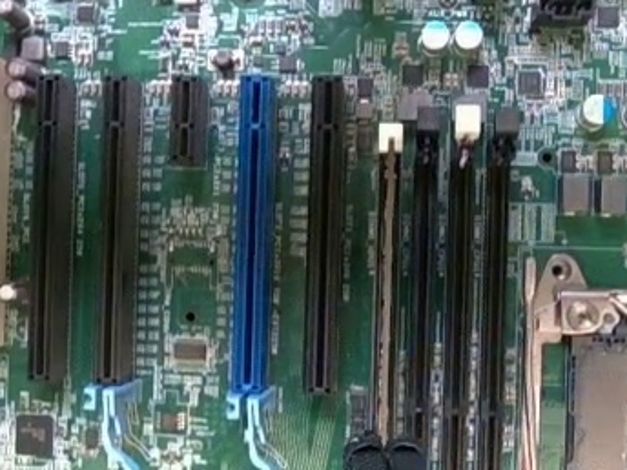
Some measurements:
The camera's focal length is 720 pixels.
For this image, determine the depth of the spot at <327, 51>. [cm] Roughly is fine. Spell it out.
twenty-one centimetres
Is the separation between the spot at <595, 119> and the camera under 10 centimetres? Yes or no?
no
Camera distance of the spot at <93, 345>, in cm? Roughly is fine. Spell it out.
twenty-one centimetres
Need depth of the spot at <190, 450> from the camera. [cm] Roughly is fine. Spell it out.
twenty-one centimetres
Please report the distance between the lens and the spot at <544, 64>. [cm] Roughly is fine. Spell it out.
twenty-one centimetres
